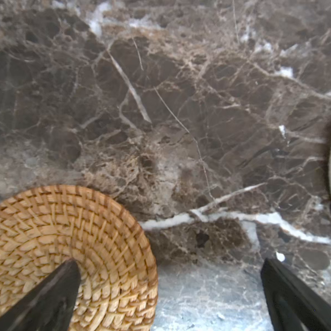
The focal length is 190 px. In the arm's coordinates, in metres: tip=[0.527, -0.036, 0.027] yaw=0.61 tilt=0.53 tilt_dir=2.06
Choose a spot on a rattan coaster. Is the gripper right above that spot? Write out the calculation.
Rattan coaster: pixel (46, 238)
Where the gripper would land: (167, 262)
Gap right in the image ≈ -0.065 m
Gap up in the image ≈ 0.016 m
Image right, in the arm's axes = (cos(yaw), sin(yaw)) = (cos(0.61), sin(0.61)) = (0.820, 0.573)
Image up, in the arm's axes = (-sin(yaw), cos(yaw)) = (-0.573, 0.820)
Move = gap right * image right + gap up * image up = -0.065 * (0.820, 0.573) + 0.016 * (-0.573, 0.820) = (-0.062, -0.024) m
Goal = tip + move = (0.527, -0.036) + (-0.062, -0.024) = (0.465, -0.060) m
Length of the move = sqrt((-0.062)^2 + (-0.024)^2) = 0.066 m
Lined up (within 0.02 m)? 0.066 >= 0.02, so no
